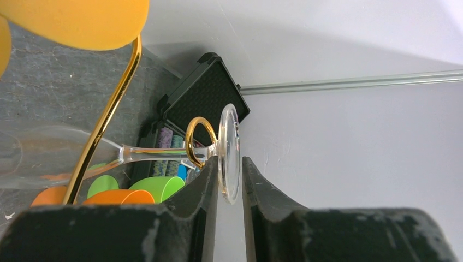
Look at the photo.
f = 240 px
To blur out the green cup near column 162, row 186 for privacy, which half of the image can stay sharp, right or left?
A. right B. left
A
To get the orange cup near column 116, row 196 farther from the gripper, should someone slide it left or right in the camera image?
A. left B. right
A
